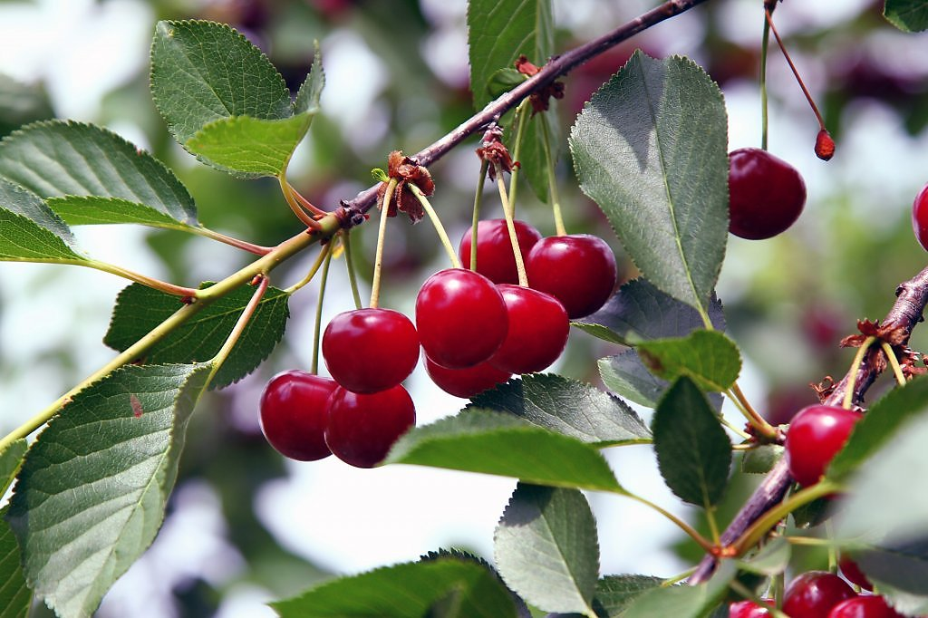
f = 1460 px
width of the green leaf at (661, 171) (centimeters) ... 3.1
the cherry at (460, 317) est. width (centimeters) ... 2.1
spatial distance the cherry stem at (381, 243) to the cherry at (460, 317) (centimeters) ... 2.9
